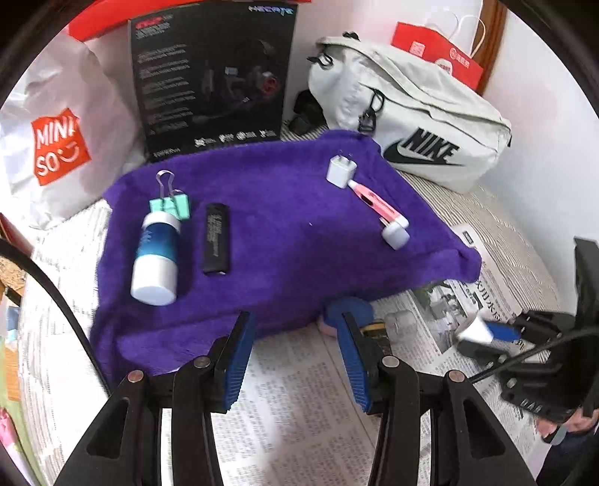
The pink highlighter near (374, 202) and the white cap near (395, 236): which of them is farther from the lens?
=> pink highlighter
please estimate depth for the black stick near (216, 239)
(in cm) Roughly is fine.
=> 19
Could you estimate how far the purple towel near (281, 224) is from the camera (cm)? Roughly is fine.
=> 22
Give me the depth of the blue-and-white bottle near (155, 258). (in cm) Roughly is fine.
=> 15
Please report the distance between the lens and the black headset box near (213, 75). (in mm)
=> 206
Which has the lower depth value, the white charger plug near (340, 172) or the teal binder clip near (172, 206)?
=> teal binder clip
